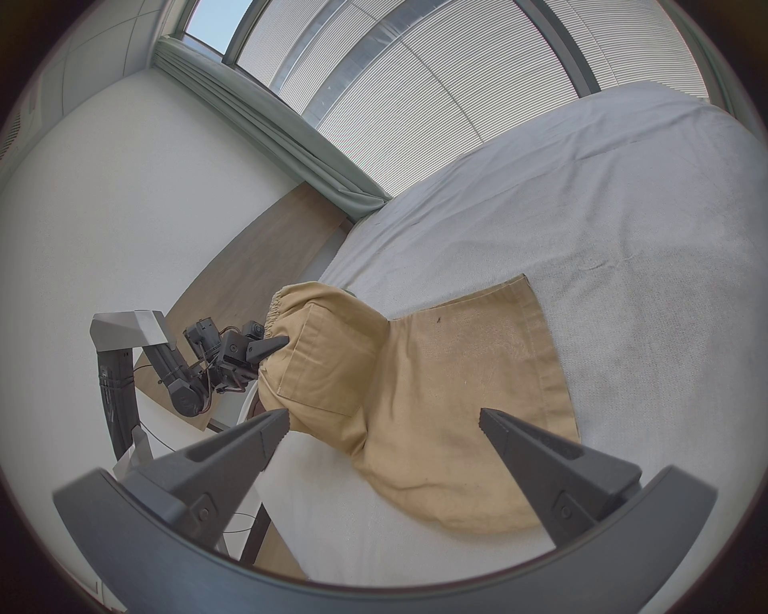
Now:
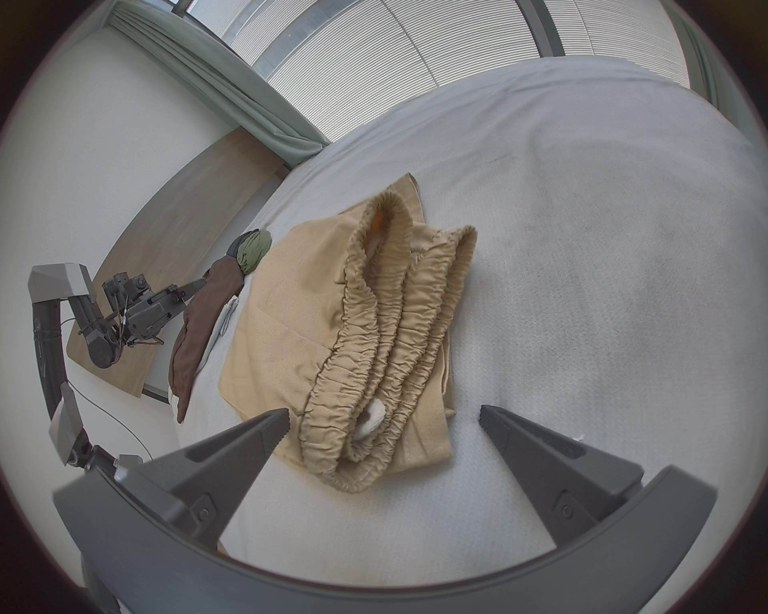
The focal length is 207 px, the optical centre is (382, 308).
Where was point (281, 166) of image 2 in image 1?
[345, 220]
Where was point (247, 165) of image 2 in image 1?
[314, 219]
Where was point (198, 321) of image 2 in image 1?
hidden
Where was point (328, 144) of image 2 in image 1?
[389, 199]
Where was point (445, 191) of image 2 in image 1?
[560, 298]
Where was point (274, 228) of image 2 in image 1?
[359, 291]
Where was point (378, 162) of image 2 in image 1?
[471, 241]
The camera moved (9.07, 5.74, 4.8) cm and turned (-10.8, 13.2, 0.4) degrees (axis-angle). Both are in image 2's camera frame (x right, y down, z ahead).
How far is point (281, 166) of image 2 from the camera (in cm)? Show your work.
Same point in image 1: (345, 220)
Lens distortion: too large to triangulate
Depth ≈ 110.0 cm
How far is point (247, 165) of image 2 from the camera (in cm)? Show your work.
Same point in image 1: (314, 219)
Lens distortion: too large to triangulate
Depth ≈ 92.0 cm
